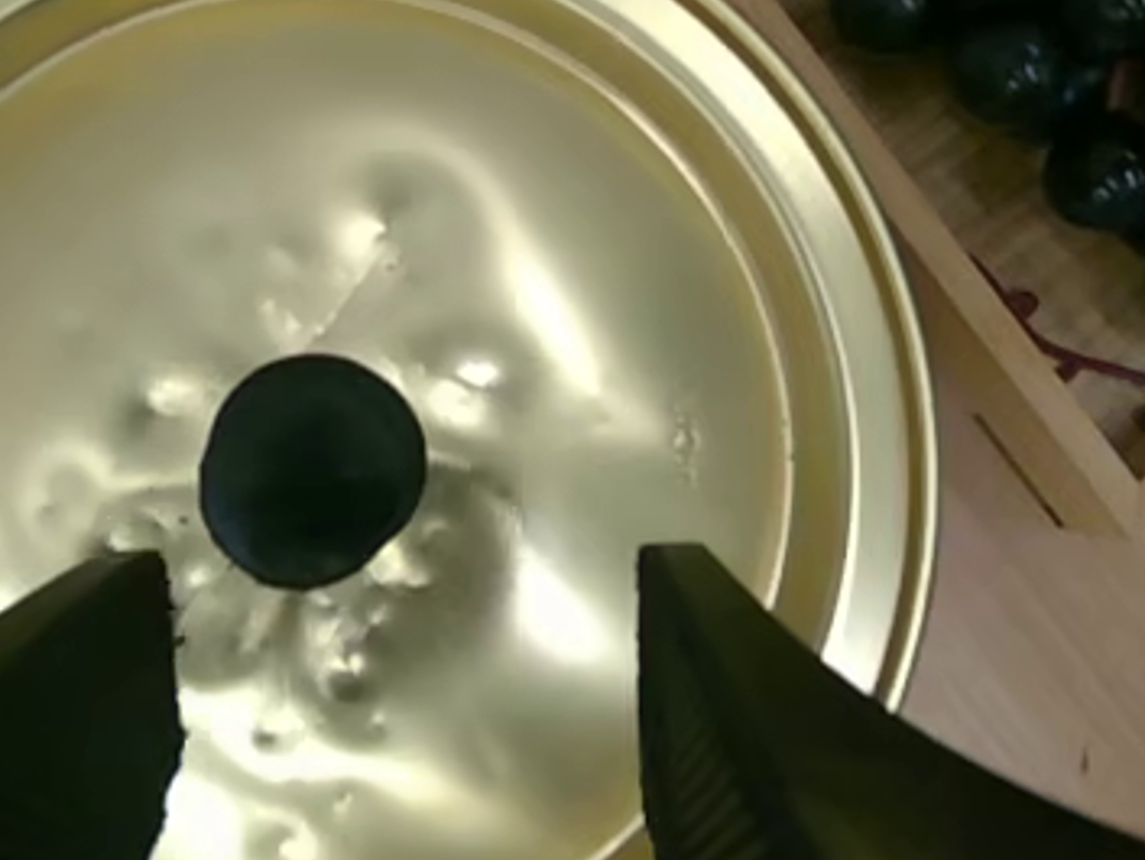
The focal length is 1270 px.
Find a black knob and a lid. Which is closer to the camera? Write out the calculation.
Black knob: at (313, 468), depth ≈ 14.4 cm
Lid: at (462, 170), depth ≈ 17.4 cm
Compare the depths: 14.4 < 17.4
Closer to the camera: black knob
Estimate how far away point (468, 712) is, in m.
0.168
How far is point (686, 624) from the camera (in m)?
0.101
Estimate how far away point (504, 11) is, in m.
0.178
